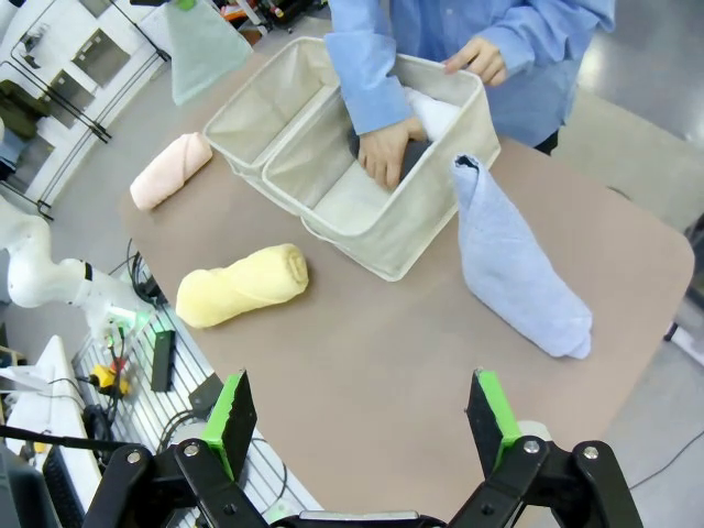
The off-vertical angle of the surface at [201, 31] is 15 degrees.
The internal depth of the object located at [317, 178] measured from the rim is 138 millimetres.
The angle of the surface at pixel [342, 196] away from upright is 88 degrees.
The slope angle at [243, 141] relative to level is 89 degrees.
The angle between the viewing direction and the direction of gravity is 34 degrees.
